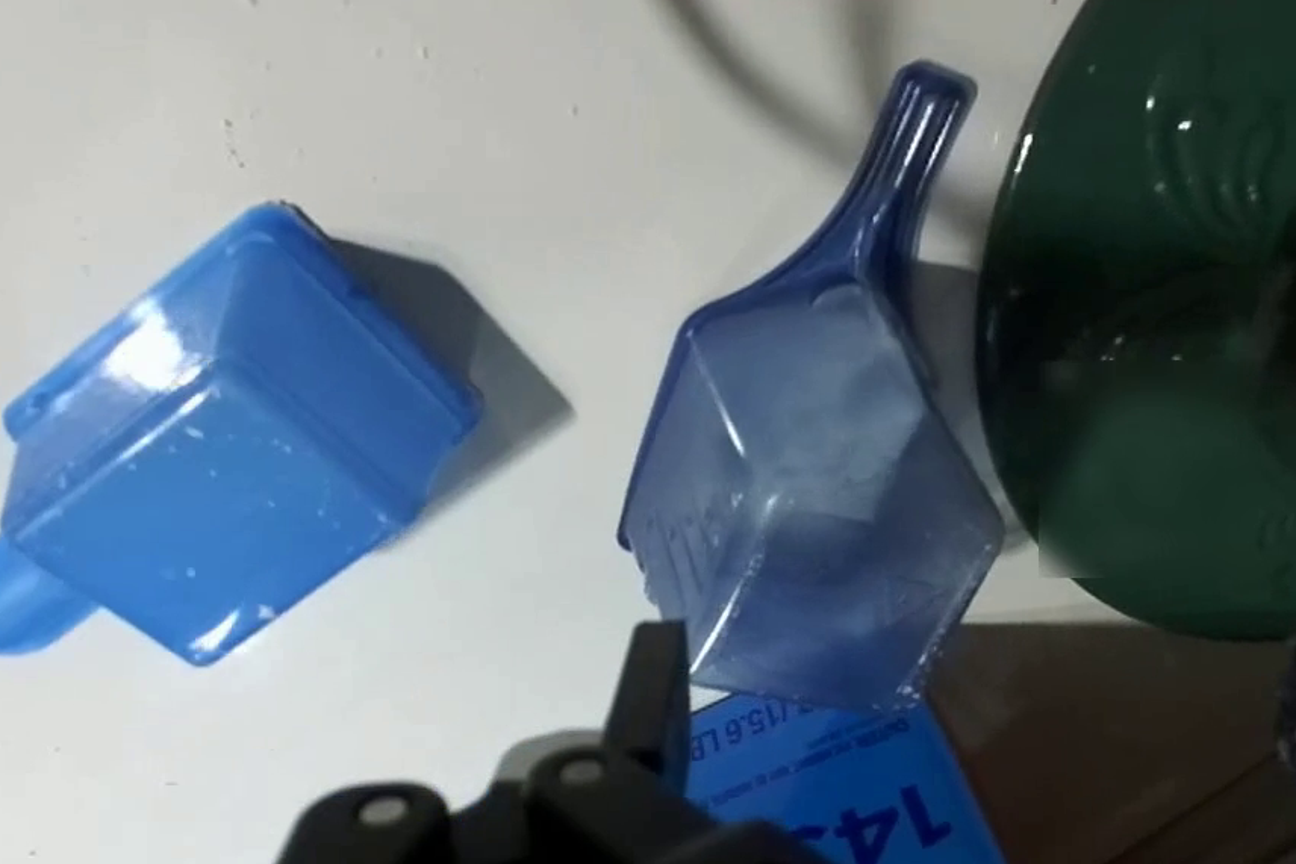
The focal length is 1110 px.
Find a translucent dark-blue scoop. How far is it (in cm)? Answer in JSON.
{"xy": [813, 487], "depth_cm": 19.9}
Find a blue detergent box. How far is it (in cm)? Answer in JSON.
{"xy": [851, 798], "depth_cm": 26.5}
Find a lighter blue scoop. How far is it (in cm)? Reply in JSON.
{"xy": [215, 445], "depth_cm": 19.3}
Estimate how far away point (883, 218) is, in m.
0.24
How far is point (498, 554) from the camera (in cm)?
27.3
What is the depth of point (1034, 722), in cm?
35.1
